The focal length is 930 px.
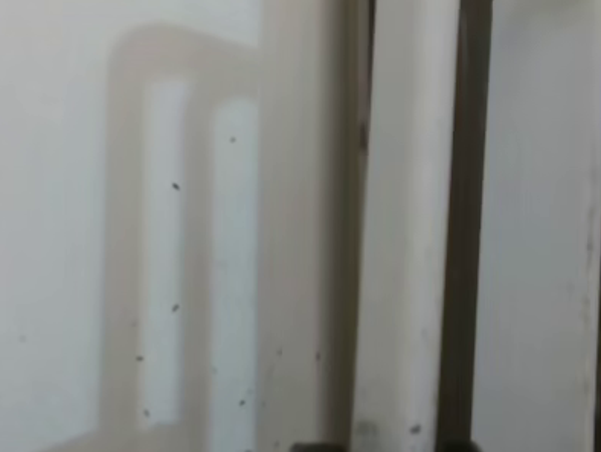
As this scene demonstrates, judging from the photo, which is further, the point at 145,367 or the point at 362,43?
the point at 362,43

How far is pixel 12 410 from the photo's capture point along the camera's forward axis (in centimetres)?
13.3

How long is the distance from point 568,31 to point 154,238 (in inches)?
2.79

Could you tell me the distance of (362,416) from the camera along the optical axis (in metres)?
0.11

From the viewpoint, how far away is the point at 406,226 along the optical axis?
106mm

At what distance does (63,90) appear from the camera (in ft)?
0.46

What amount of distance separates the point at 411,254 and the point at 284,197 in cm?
6.1

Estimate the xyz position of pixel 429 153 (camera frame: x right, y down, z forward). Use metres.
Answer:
(0.015, -0.008, 0.106)

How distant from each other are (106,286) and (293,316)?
0.116 feet

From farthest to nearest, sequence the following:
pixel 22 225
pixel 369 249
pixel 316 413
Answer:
1. pixel 316 413
2. pixel 22 225
3. pixel 369 249

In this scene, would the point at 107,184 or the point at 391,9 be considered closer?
the point at 391,9

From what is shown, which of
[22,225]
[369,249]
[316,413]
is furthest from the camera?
[316,413]

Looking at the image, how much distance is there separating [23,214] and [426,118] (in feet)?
0.20

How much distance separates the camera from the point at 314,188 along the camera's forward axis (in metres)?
0.17

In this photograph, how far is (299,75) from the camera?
16.7 centimetres

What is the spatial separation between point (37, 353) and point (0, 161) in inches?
1.09

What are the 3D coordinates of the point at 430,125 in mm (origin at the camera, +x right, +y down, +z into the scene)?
(15, -12, 107)

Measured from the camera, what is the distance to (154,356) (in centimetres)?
14.7

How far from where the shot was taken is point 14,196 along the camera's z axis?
0.444ft

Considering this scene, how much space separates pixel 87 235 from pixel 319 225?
4.4cm

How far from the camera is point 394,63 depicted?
11.1 centimetres

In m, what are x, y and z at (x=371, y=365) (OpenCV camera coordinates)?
(0.008, 0.016, 0.106)
